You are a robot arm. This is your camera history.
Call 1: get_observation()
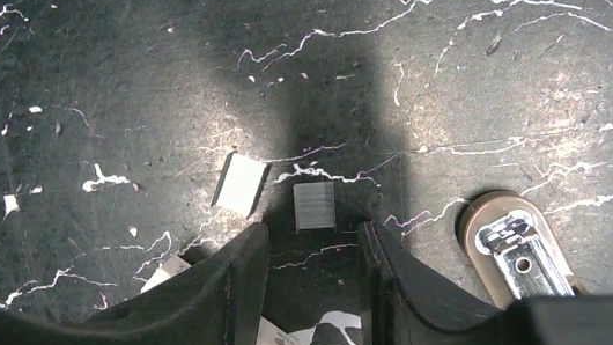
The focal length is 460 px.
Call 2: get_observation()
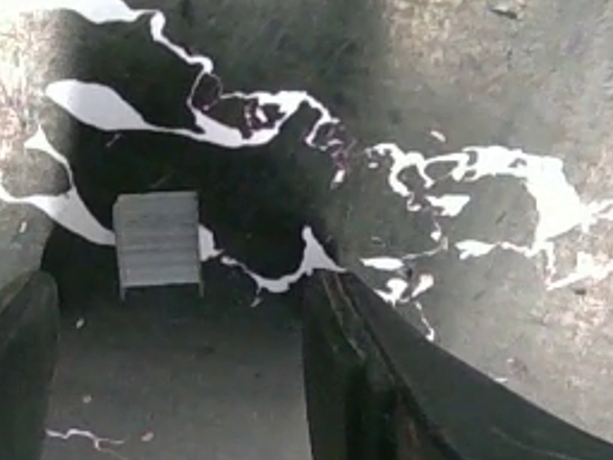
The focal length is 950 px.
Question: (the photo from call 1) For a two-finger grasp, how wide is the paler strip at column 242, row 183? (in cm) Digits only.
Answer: 1.4

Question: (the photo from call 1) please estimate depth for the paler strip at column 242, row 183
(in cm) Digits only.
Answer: 15.1

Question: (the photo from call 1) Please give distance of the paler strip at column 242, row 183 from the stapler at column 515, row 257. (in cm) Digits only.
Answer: 9.0

